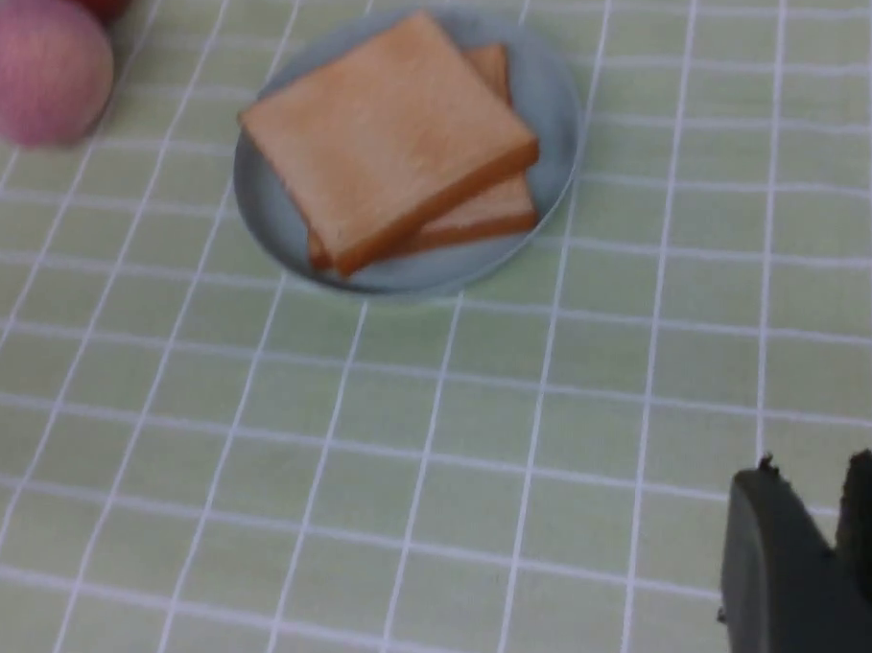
**Question:** How far back from the lens is the plate? No need to be exact.
**Answer:** About 44 centimetres

**Question:** Is the toast at (388, 136) small enough across to fit a 5 centimetres opening? Return a boolean.
**Answer:** False

**Question:** From the camera, how far is the toast at (388, 136)? No need to be exact.
**Answer:** About 45 centimetres

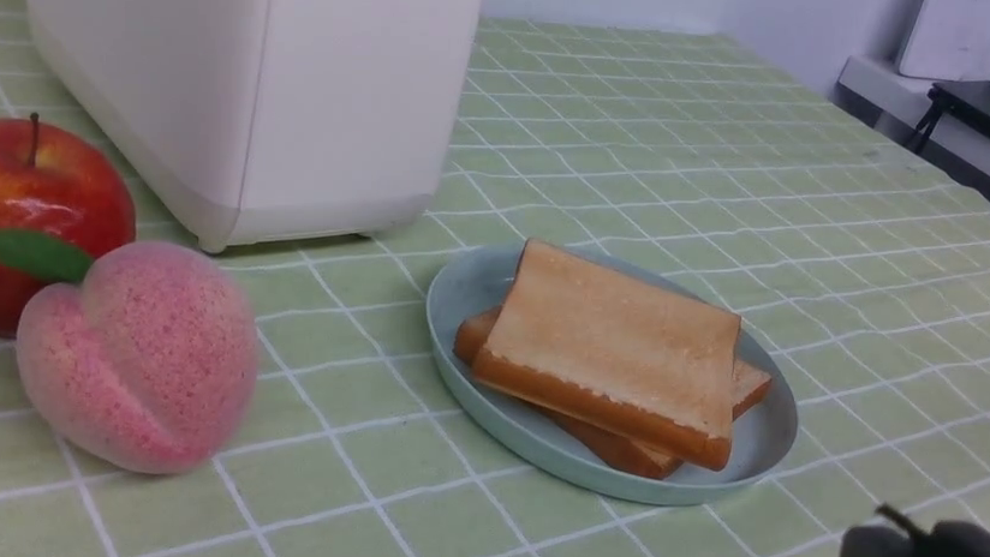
**Question:** How far back from the lens is the toast at (607, 348)? No need to be exact.
**Answer:** About 49 centimetres

**Question:** Is the peach small enough across to fit a 3.6 centimetres opening? Return a boolean.
**Answer:** False

**Question:** From the camera, how far is the toaster? No need to be exact.
**Answer:** About 43 centimetres

